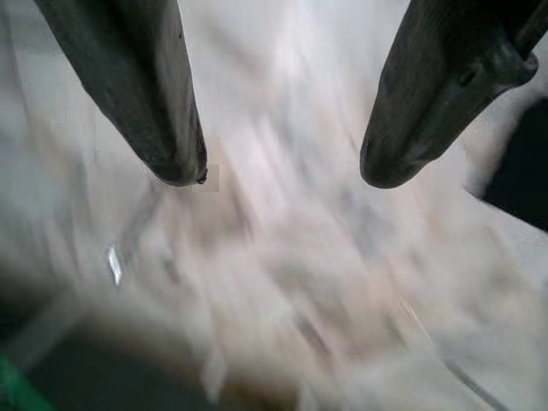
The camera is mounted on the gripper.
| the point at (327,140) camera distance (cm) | 77 |
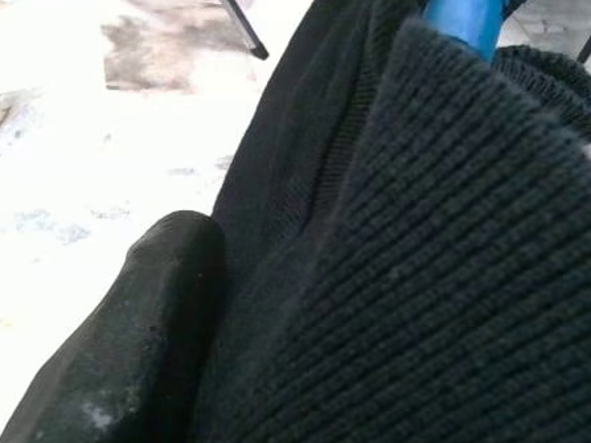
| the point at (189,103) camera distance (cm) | 96 |
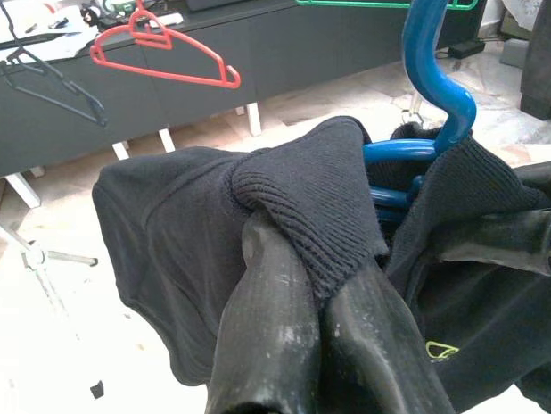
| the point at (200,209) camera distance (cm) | 12 |
